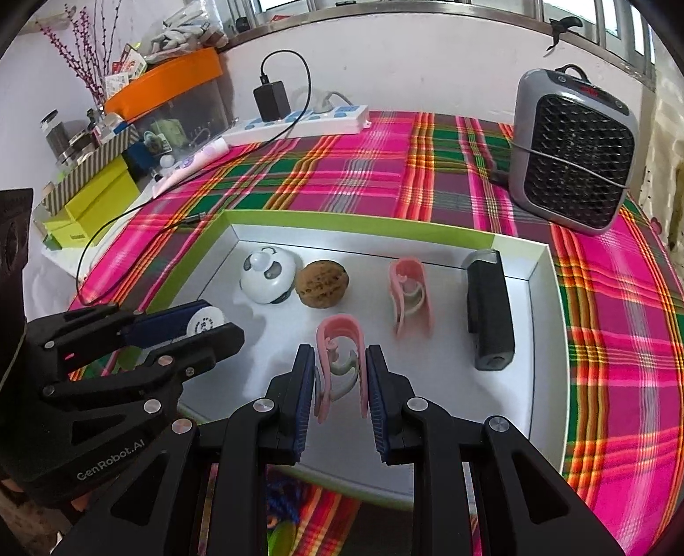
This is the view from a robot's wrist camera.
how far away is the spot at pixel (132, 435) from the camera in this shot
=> ~5.8 centimeters
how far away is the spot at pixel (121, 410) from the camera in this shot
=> ~6.3 centimeters
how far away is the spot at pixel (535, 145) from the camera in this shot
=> ~14.9 centimeters
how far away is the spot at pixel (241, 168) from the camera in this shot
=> ~33.9 centimeters
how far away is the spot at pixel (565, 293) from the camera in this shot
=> ~14.5 centimeters
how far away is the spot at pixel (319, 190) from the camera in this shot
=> ~25.8 centimeters
